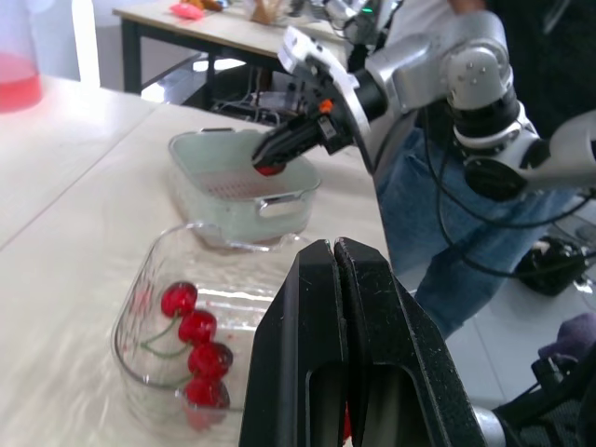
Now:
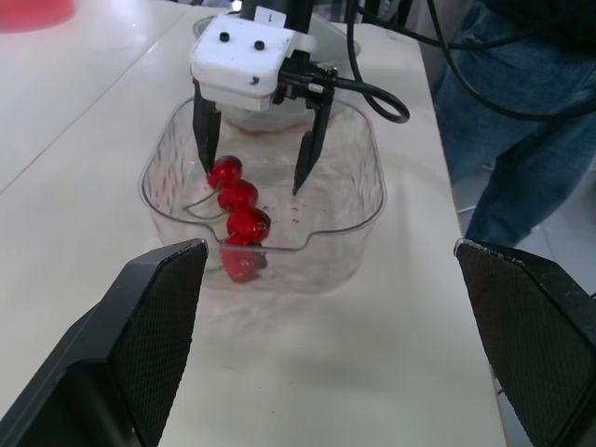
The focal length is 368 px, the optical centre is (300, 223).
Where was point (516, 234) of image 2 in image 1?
[450, 325]
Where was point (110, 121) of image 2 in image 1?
[70, 227]
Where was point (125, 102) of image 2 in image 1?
[87, 206]
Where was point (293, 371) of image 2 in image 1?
out of view
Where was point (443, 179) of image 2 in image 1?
hidden
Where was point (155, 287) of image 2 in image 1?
on the gripper
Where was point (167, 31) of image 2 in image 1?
[134, 127]
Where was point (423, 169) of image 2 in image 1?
hidden
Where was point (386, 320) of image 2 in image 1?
out of view
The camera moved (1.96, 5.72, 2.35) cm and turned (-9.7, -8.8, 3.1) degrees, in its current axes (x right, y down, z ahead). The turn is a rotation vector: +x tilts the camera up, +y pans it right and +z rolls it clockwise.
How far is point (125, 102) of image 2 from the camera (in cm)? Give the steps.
Same point in image 1: (87, 206)
Lens distortion: small
With the camera's turn undone = (87, 206) rotated by (9.7, 8.8, -3.1) degrees = (151, 156)
Parallax in y = 156 - 102 = 54 px
Pixels from centre = 156 - 223 = -67 px
Depth = (focal length * move down - pixels from centre * move ahead) / parallax = (368 * 5.72 - (-67) * 2.35) / 54 = (2104.96 - (-157.45)) / 54 = 2262.41 / 54 = 41.9 cm
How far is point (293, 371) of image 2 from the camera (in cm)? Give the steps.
Same point in image 1: out of view, so can't triangulate
Depth by eye ~ 21.8 cm
